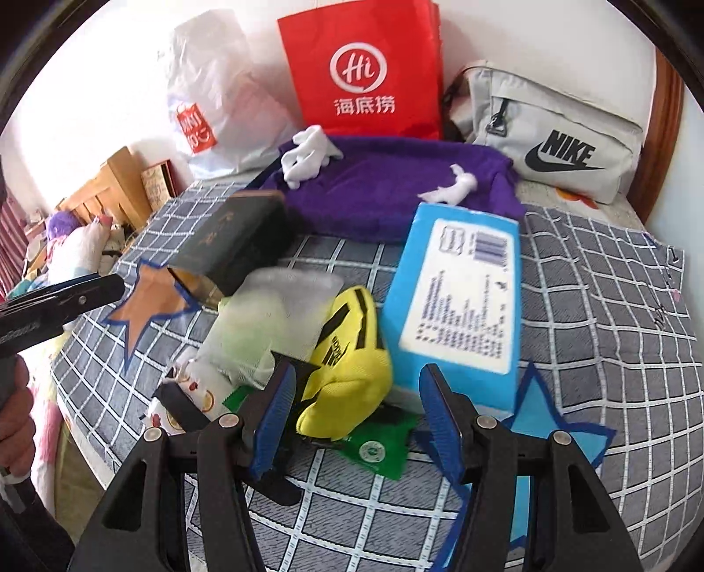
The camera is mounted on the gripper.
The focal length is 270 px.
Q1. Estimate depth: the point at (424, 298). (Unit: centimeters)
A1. About 15.9 cm.

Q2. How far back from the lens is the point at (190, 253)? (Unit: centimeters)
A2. About 21.3 cm.

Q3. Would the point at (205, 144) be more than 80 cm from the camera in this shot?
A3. No.

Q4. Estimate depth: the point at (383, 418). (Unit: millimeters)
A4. About 169 mm.

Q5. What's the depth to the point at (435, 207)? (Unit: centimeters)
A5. About 20.9 cm.

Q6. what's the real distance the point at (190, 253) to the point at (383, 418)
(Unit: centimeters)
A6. About 21.5 cm.

